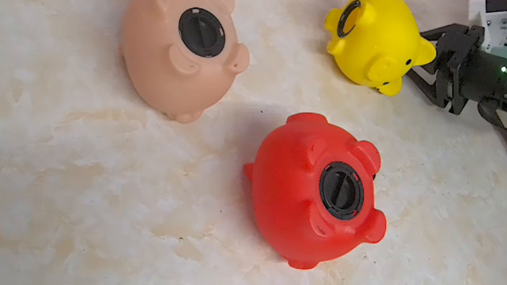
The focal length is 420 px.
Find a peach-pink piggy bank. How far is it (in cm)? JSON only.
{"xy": [183, 53], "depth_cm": 33.3}
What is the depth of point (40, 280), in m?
0.30
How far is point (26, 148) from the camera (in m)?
0.34
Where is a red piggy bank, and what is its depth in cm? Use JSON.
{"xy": [312, 172], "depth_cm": 32.1}
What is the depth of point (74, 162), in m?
0.35
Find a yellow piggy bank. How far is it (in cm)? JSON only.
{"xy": [378, 45], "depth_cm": 46.5}
